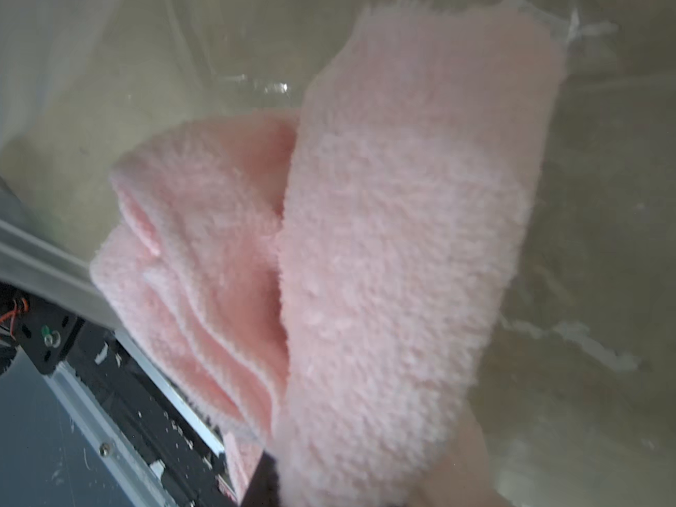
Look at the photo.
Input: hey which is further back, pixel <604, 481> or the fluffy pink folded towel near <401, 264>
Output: Pixel <604, 481>.
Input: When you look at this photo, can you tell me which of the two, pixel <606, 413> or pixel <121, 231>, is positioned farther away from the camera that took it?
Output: Pixel <606, 413>.
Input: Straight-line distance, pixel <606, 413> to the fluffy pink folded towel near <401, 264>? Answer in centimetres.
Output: 18.7 centimetres.
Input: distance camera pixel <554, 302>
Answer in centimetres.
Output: 19.1 centimetres.
